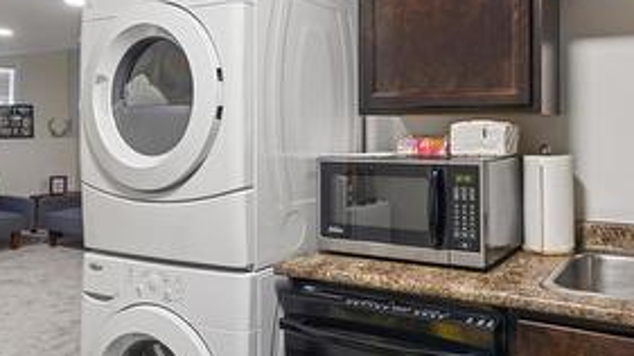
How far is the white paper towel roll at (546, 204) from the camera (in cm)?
185.4
